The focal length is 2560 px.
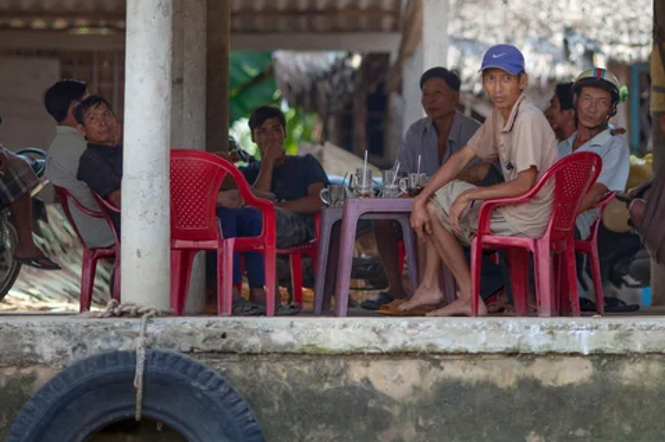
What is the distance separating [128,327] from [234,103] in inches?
986

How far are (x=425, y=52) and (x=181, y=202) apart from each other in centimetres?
943

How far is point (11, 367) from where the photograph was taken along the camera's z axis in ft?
35.5

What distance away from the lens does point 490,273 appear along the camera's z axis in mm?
14267

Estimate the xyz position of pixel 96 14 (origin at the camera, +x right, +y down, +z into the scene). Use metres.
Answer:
(-2.46, -2.15, 26.63)

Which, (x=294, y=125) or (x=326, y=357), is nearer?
(x=326, y=357)

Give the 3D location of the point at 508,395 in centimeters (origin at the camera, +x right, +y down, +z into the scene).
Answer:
(75, 74, 1083)

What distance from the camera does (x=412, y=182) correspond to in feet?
42.6

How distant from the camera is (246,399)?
1079cm

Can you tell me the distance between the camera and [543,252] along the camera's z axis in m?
11.9

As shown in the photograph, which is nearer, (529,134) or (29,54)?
(529,134)

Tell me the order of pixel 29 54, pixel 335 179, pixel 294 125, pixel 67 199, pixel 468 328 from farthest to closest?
pixel 294 125 → pixel 29 54 → pixel 335 179 → pixel 67 199 → pixel 468 328

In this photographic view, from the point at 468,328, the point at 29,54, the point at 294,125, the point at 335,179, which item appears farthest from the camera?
the point at 294,125

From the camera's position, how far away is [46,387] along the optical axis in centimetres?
1031

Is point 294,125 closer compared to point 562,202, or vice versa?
point 562,202

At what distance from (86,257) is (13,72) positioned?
517 inches

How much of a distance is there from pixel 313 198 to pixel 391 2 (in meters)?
12.9

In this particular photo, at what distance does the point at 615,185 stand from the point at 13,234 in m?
4.11

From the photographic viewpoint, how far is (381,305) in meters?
14.5

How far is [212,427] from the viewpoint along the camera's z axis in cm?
1030

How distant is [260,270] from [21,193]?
168 centimetres

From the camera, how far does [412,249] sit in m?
13.2

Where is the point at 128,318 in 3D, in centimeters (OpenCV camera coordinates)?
(-86, 42, 1085)
